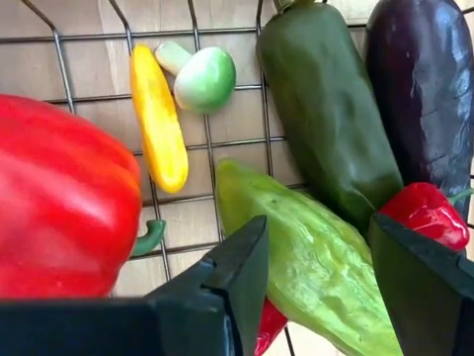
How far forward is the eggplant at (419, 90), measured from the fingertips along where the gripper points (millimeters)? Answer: Still 37 mm.
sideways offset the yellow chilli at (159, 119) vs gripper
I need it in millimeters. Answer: About 64 mm to the left.
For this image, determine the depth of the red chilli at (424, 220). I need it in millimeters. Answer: 122 mm from the camera.
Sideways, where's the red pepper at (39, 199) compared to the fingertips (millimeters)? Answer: That's 77 mm to the left.
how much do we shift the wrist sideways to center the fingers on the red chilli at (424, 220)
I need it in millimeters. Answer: About 43 mm to the right.
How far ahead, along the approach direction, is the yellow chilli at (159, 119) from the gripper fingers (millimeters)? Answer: Around 41 mm forward.
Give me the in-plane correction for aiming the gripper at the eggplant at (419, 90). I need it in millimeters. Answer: Move 44 mm to the right and 44 mm up to align with the eggplant at (419, 90).
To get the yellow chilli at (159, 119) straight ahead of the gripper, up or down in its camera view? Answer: It has to go up to point at the yellow chilli at (159, 119).
